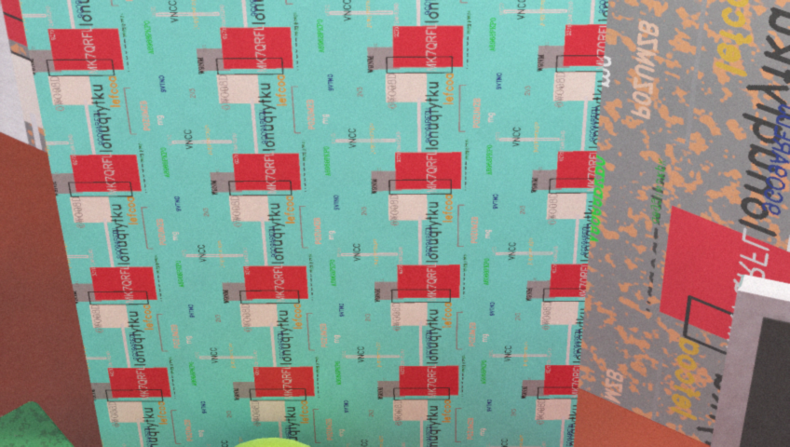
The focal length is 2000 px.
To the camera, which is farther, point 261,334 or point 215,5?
point 261,334

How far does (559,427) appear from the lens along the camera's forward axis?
77.8 cm

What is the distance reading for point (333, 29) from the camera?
2.089 feet

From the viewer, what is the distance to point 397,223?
69.8cm

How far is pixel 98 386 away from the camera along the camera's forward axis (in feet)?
2.50

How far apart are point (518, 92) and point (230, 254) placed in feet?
0.41

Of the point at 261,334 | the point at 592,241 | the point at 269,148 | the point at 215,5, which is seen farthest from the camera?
the point at 592,241

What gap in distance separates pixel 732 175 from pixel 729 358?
0.32m

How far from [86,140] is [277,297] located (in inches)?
3.87

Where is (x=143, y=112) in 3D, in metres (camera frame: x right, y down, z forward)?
(-0.083, -0.037, 0.662)

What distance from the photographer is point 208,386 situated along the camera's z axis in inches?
29.95

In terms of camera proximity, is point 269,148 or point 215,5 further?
point 269,148

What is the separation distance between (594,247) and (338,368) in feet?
0.95

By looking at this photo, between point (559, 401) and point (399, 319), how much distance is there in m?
0.08

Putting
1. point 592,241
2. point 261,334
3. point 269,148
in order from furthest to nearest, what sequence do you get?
point 592,241 > point 261,334 > point 269,148

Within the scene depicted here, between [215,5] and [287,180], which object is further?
[287,180]

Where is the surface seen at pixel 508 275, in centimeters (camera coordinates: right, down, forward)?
(4.1, 1.9, 71.7)

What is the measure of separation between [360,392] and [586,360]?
1.092ft

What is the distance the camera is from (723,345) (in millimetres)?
1008

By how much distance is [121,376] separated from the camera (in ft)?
2.48

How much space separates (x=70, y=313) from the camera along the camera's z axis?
2.861 feet

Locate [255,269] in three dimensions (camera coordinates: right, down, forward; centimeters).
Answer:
(-5.0, 1.6, 71.5)

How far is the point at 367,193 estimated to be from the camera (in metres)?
0.69
